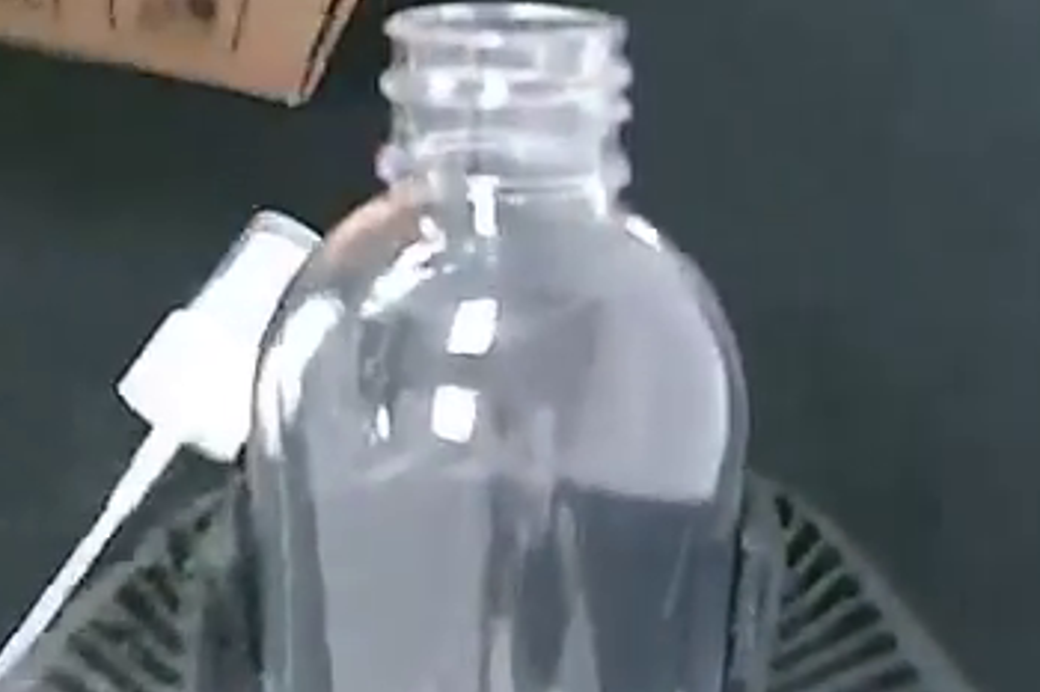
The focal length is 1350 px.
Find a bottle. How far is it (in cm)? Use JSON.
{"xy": [497, 452], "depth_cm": 12.9}
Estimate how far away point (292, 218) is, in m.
0.26
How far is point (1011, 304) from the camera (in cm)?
29.8
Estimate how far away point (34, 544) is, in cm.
23.0
